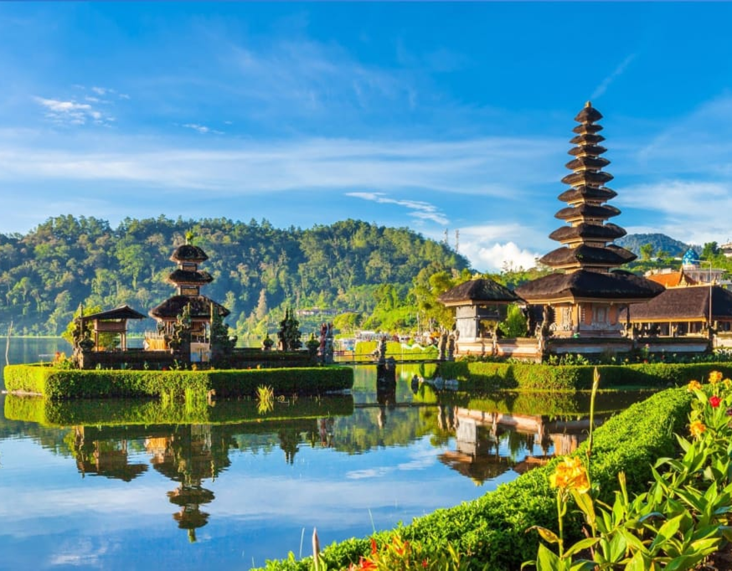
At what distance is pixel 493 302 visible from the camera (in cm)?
3578

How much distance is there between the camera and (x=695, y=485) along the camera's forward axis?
27.4ft

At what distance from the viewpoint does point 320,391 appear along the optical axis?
28.9 metres

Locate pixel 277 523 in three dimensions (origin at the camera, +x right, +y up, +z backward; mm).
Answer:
(-1306, -3526, -10438)

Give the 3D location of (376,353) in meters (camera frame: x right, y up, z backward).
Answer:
(0.51, -3.37, -34.97)

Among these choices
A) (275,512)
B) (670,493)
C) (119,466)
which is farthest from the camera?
(119,466)

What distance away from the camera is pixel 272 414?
22.8m

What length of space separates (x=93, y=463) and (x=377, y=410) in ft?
38.7

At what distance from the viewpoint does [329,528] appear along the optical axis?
33.3 feet

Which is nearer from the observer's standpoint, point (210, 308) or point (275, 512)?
point (275, 512)

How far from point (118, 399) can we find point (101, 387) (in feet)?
2.68

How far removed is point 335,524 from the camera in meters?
10.3

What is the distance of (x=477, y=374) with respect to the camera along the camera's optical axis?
31.5 m

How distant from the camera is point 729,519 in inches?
298

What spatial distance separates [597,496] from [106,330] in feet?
94.6

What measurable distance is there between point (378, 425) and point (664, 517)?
15261 mm

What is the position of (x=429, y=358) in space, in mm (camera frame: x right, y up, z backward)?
(4070, -4652, -45031)

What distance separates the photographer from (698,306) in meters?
44.2

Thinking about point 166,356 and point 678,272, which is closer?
point 166,356

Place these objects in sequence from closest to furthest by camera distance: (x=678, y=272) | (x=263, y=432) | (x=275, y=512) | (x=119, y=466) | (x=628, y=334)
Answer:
(x=275, y=512) → (x=119, y=466) → (x=263, y=432) → (x=628, y=334) → (x=678, y=272)

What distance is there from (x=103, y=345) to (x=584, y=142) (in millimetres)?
29467

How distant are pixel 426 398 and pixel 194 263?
18571mm
